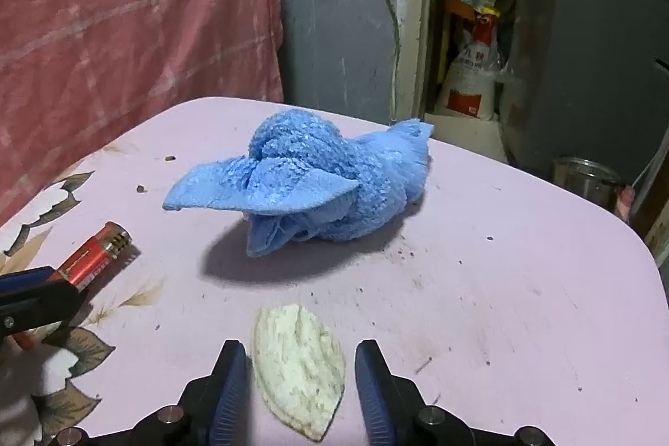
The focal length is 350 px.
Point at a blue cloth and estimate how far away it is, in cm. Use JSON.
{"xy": [306, 183], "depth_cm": 12.7}
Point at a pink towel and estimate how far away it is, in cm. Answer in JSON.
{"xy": [28, 68], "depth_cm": 19.6}
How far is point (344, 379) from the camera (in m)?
0.121
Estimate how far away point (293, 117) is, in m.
0.133
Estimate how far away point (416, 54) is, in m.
0.538
